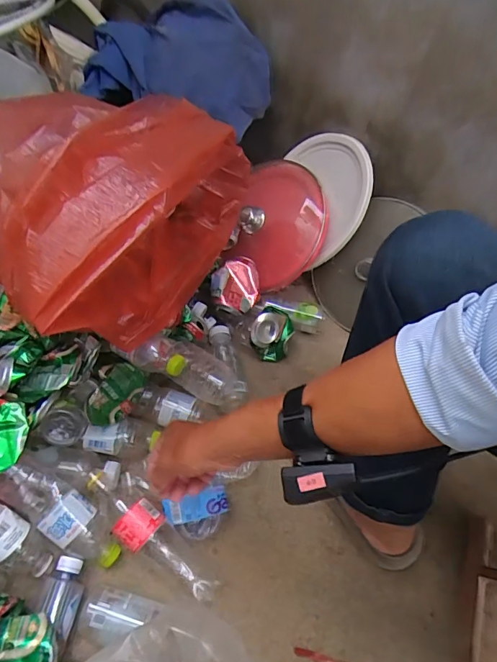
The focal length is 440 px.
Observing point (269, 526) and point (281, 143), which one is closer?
point (269, 526)

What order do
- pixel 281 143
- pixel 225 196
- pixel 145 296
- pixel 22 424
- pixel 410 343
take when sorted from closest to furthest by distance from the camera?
pixel 410 343, pixel 22 424, pixel 145 296, pixel 225 196, pixel 281 143

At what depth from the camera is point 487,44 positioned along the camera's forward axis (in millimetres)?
573

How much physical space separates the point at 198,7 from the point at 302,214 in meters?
0.42

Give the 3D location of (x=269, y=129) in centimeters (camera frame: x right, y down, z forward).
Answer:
(4.3, -41.9, 91.1)

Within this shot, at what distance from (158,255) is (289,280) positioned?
0.848 feet

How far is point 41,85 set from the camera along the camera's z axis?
109.9 centimetres

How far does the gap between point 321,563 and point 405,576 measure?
0.420 feet

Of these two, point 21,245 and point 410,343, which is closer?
point 410,343

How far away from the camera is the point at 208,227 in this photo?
77.2 cm

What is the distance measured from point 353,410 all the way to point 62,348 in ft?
1.54

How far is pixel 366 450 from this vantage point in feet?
1.26

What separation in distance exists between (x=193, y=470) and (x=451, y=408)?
274mm

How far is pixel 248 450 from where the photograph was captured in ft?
1.41

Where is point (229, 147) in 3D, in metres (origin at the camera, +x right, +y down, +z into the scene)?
(-0.029, -0.281, 0.674)

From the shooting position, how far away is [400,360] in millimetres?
348

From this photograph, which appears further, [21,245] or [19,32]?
[19,32]

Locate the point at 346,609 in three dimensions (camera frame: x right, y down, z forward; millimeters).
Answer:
(140, 400, 630)

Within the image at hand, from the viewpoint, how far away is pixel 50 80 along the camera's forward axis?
1.09m

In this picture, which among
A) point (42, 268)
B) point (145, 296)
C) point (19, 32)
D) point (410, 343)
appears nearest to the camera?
point (410, 343)

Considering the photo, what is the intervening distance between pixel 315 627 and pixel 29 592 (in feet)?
1.32

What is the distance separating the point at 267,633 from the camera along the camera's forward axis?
1.987ft

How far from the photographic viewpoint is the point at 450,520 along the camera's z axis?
700mm
